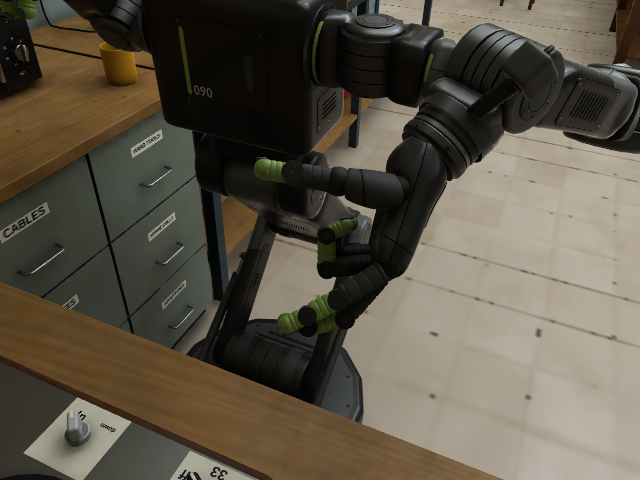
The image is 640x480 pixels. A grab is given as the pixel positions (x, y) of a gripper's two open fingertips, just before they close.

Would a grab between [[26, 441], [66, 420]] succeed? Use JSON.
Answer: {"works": false, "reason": "finger_hits_object"}

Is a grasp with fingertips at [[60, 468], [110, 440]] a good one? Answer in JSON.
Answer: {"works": false, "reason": "misses"}

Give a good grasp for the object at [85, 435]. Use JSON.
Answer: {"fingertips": [[52, 447], [102, 422]]}

